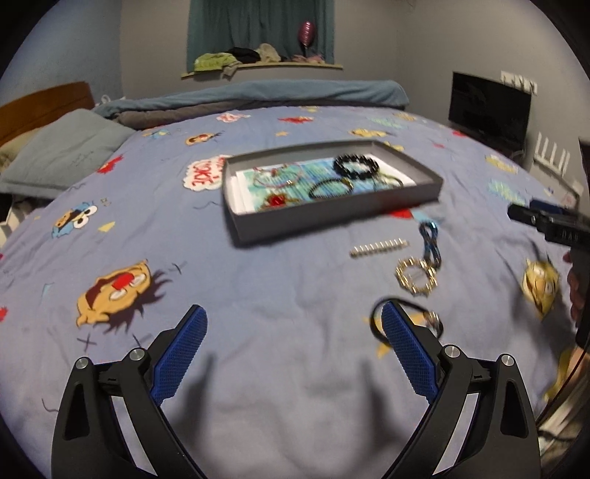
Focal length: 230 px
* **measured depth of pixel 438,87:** 52.2 inches
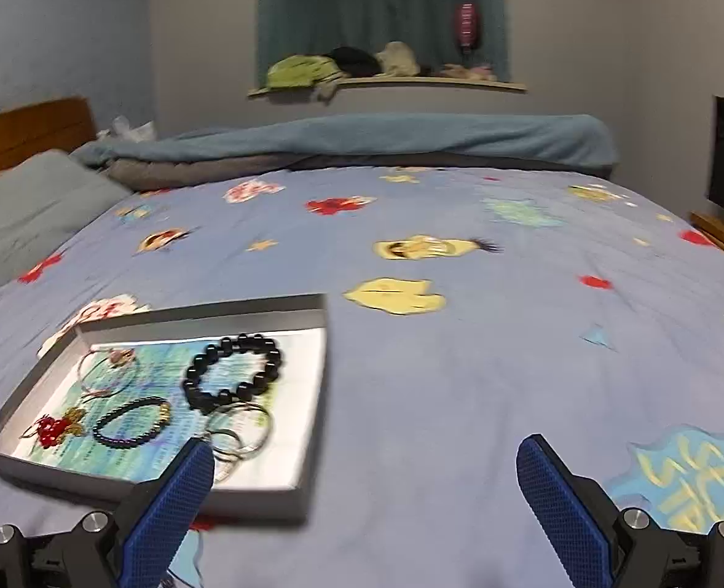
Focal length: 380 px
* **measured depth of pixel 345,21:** 86.9 inches
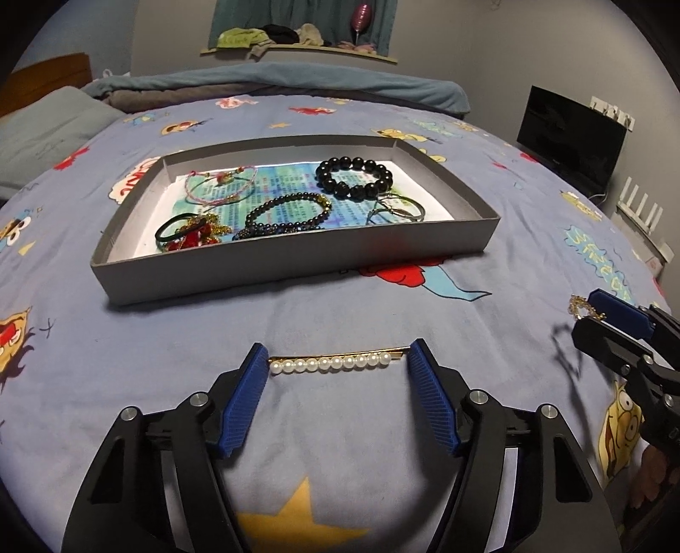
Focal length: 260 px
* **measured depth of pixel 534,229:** 9.6 inches
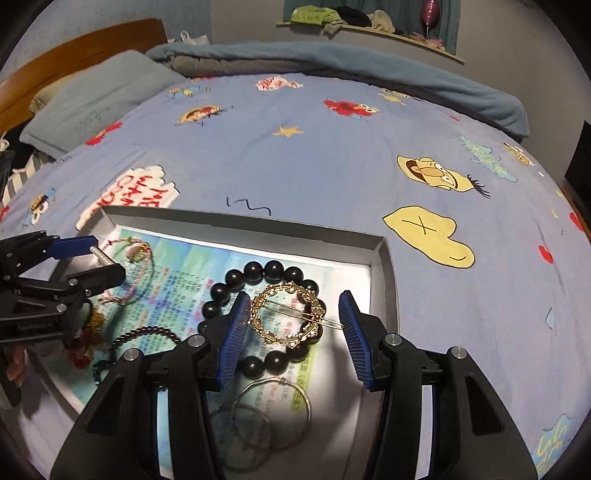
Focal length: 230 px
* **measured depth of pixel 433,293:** 6.0 inches
